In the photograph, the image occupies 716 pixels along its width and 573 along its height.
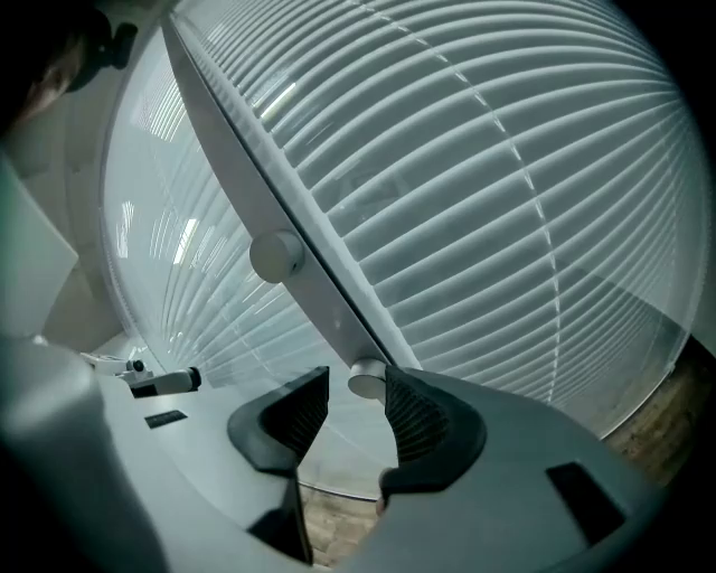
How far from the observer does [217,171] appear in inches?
4.07

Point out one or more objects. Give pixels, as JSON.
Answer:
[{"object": "pale frame bar", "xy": [304, 271]}]

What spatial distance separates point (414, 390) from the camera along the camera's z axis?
68mm

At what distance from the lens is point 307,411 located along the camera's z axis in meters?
0.077
